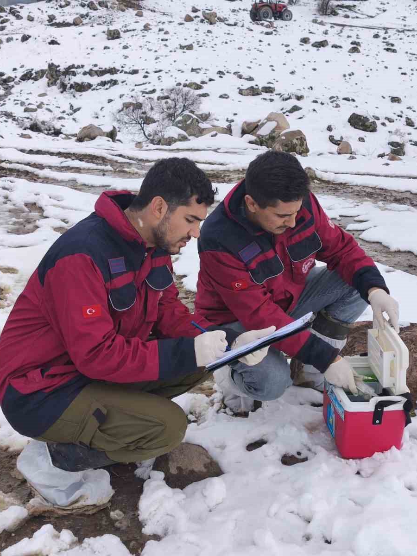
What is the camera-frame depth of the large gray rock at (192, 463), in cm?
216.4
